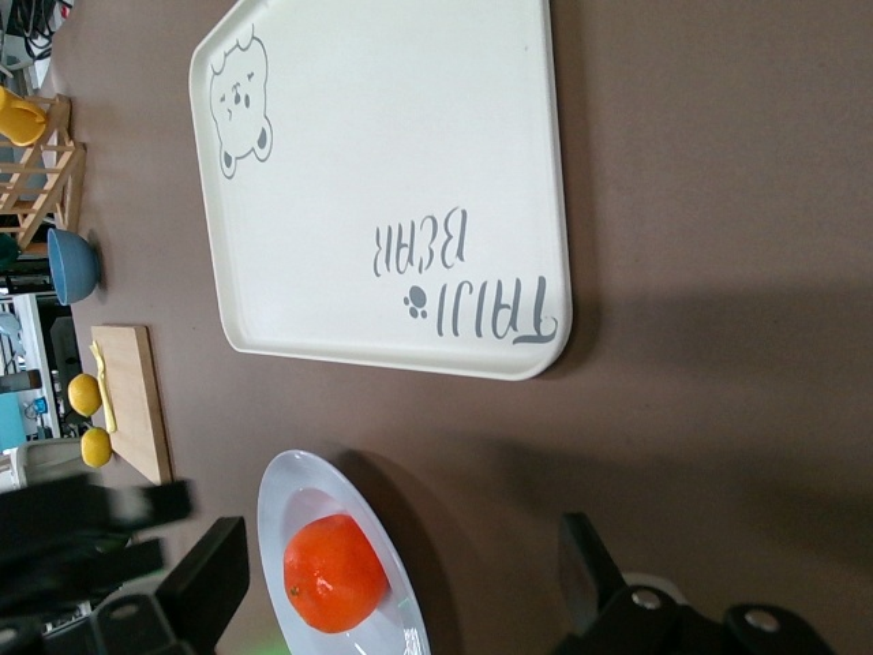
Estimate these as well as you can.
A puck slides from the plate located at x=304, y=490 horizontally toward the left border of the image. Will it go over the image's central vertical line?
no
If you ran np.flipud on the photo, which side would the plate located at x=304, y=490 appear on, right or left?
left
